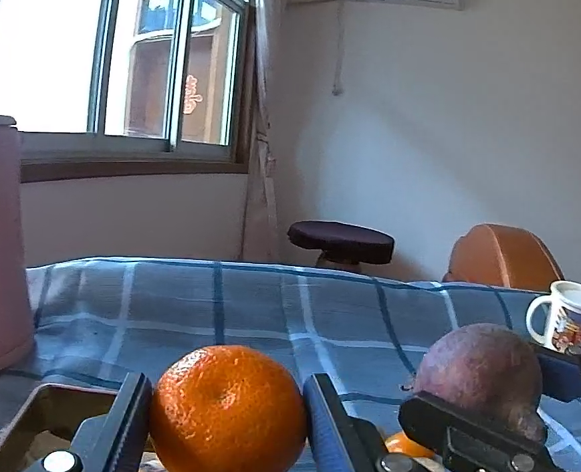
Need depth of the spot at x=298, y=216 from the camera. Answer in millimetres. about 2810mm
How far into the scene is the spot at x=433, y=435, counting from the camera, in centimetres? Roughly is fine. about 11cm
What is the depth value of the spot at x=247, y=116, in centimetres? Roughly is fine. about 247cm
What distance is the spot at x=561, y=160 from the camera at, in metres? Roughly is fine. about 2.18m
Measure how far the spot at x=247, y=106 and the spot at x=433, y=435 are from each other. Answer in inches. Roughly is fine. about 99in
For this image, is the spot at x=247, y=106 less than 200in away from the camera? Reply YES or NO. YES
